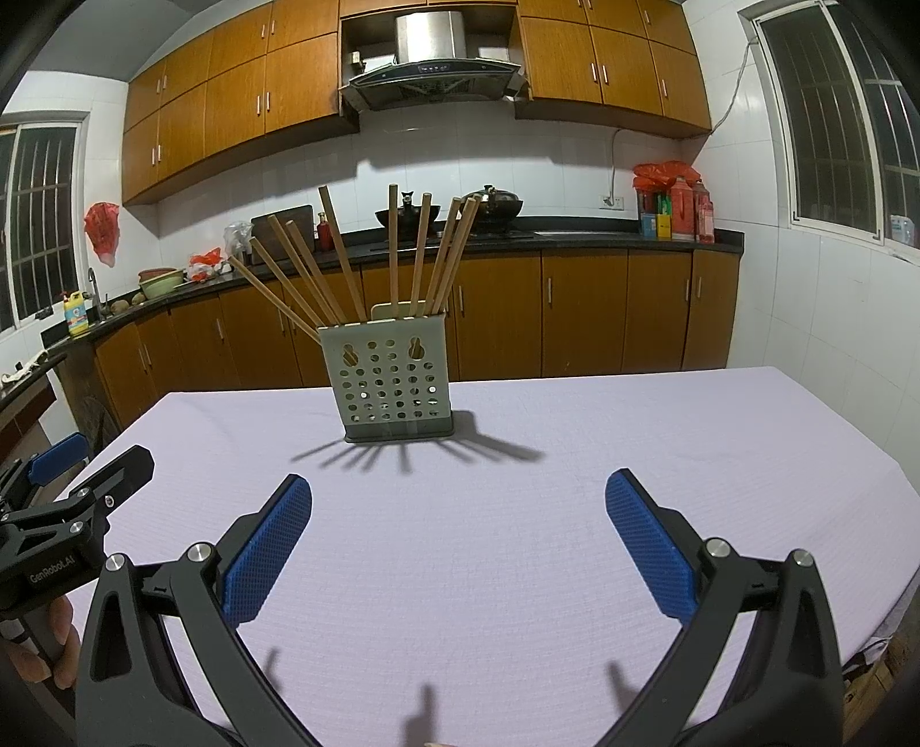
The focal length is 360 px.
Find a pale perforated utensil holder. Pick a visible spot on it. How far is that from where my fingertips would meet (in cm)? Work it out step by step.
Where the fingertips would meet: at (463, 471), depth ≈ 12.9 cm
Pale perforated utensil holder: at (388, 366), depth ≈ 36.2 cm
Ahead = object depth - fingertip depth = 36.2 - 12.9 = 23.3 cm
Right of the fingertips ≈ -7.6 cm
Down from the fingertips ≈ -4.3 cm
Distance = √(ahead² + right² + down²) = √(23.3² + (-7.6)² + (-4.3)²) = 24.9 cm
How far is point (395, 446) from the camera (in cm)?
38.9
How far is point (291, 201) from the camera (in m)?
1.749
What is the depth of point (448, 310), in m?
1.489
